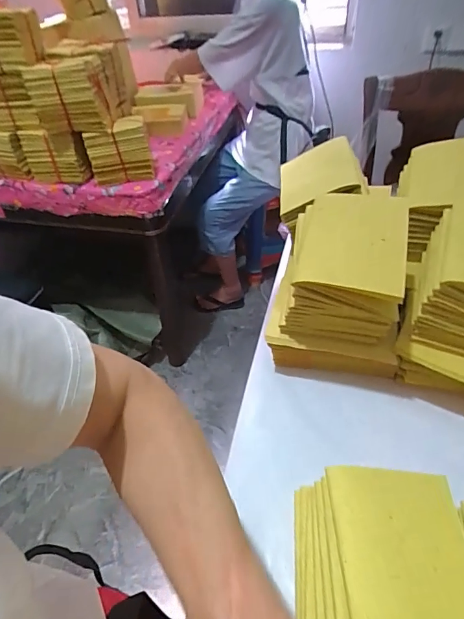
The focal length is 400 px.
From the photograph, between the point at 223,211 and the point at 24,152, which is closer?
the point at 24,152

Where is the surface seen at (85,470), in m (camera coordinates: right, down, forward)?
(-0.509, 0.559, 1.404)

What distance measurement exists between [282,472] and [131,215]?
94.5 centimetres

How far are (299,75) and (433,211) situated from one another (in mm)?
1209

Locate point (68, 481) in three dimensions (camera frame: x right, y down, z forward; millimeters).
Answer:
(-562, 588, 1384)

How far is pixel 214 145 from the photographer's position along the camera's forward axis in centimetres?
172.9

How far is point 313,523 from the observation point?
37.4 centimetres

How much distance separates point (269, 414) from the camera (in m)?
0.52

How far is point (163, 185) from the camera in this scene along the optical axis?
1.21 meters

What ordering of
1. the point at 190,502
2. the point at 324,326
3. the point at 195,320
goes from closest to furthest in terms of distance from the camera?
the point at 190,502, the point at 324,326, the point at 195,320

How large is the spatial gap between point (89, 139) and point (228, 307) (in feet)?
3.46

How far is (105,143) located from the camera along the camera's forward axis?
109.8cm

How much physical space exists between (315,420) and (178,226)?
140.5 cm

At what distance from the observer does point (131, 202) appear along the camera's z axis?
118.9cm

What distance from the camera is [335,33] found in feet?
5.69

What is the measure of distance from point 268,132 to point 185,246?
63.1 centimetres

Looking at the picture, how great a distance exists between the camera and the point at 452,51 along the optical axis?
1.63 metres

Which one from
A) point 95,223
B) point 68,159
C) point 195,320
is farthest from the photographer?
point 195,320

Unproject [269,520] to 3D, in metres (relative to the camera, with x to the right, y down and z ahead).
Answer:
(0.044, 0.241, 0.463)

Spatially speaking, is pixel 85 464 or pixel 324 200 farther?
pixel 85 464

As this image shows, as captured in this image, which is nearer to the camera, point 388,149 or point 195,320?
point 388,149

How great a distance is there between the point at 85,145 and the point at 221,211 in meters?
0.67

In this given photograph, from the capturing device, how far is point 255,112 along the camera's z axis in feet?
5.60
